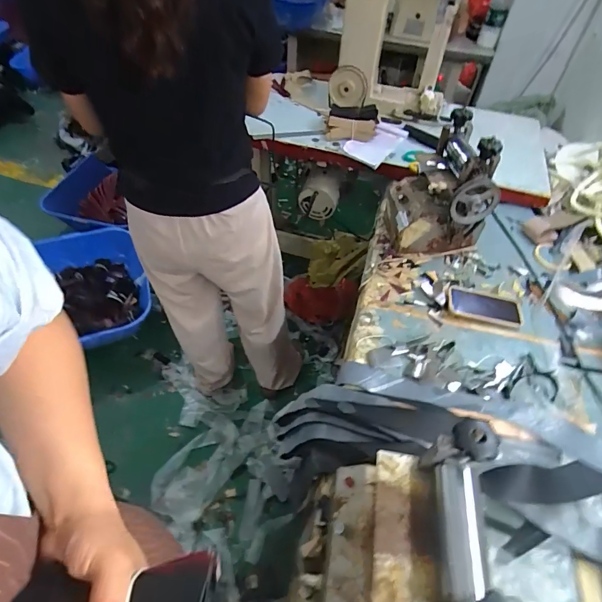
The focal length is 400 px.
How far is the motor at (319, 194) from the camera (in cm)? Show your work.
Edge pixels: (319, 168), (319, 221)
True size ≈ 18.6 cm
Apparent size = 221 - 168 = 53 px
Depth = focal length × true size / apparent size = 400 × 18.6 / 53 = 140.4 cm
